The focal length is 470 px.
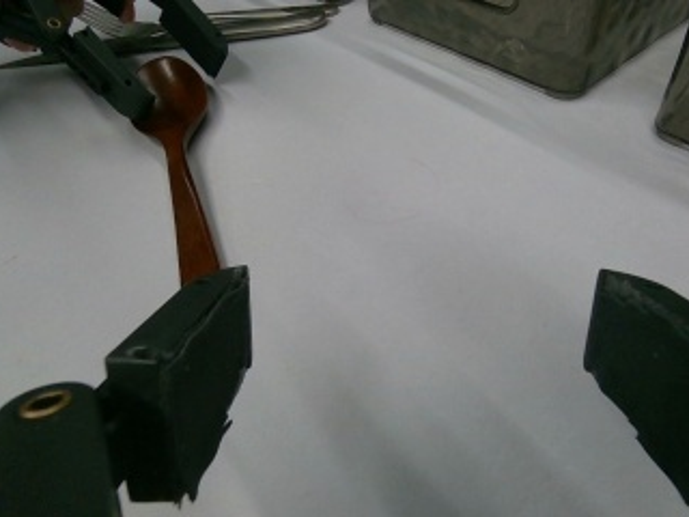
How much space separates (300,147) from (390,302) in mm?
99

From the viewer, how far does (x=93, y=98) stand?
29.0 cm

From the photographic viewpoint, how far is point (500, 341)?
0.137 m

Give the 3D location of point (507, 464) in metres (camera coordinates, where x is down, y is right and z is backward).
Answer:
(0.052, 0.041, -0.116)

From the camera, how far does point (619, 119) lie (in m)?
0.189

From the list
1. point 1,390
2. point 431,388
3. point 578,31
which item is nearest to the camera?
point 431,388

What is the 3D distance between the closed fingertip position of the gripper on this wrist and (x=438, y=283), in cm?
4.6

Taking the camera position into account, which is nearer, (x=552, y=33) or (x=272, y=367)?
(x=272, y=367)

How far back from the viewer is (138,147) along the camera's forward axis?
0.244m

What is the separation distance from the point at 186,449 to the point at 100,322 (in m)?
0.124

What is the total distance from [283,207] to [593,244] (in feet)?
0.385

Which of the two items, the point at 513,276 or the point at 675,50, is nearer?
the point at 513,276

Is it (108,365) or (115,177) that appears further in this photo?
(115,177)

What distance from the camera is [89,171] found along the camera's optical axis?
24.0 cm

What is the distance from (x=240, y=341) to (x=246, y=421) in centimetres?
6.1

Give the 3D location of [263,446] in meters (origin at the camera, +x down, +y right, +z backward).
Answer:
(0.053, -0.022, -0.132)

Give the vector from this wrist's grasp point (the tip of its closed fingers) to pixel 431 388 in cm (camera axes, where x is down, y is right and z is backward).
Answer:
(3.1, 1.0, -2.1)

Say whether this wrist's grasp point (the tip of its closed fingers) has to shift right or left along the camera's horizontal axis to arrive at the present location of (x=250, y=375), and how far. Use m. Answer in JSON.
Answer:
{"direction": "left", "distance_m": 0.044}

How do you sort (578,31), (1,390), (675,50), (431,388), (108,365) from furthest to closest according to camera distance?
1. (675,50)
2. (578,31)
3. (1,390)
4. (431,388)
5. (108,365)

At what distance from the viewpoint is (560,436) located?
11.7 centimetres

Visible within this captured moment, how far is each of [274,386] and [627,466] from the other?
0.097m

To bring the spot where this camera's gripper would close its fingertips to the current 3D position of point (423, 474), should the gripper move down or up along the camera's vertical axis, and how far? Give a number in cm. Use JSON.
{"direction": "down", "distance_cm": 4.9}

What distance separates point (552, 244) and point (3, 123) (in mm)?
312

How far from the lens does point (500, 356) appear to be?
0.441 feet

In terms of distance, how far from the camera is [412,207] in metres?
0.180

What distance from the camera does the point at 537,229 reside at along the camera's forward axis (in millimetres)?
161

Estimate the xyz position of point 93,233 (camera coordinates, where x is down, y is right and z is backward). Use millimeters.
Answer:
(-11, -108, -208)
